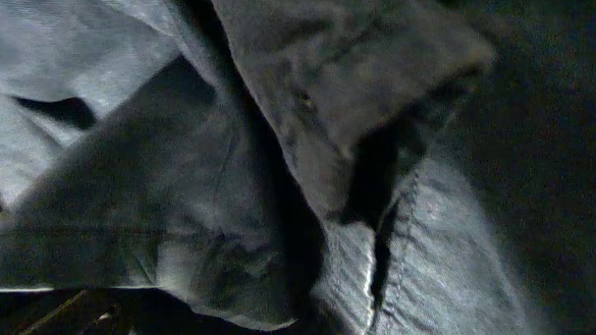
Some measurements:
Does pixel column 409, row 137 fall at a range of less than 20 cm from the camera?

Yes

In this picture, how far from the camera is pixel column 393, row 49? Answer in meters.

0.074 m

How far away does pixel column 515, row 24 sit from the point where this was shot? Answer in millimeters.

65 mm

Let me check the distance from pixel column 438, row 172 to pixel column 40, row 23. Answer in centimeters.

17.7 cm

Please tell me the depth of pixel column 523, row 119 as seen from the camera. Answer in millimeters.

71 mm

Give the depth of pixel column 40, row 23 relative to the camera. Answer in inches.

5.8 in

